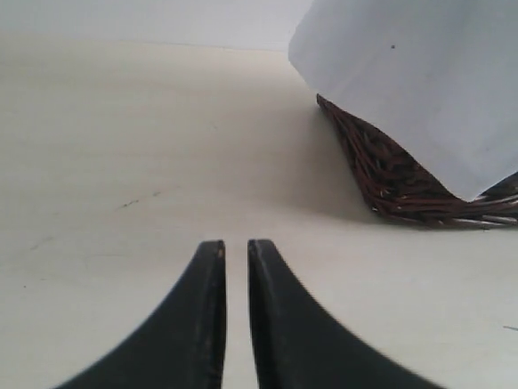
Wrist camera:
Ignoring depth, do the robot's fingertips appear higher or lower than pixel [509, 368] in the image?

higher

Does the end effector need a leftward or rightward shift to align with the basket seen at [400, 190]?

right

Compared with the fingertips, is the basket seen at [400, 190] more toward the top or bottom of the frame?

top

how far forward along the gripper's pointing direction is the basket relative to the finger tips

0.247 m

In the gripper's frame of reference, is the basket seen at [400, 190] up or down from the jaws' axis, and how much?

down: 0.091 m

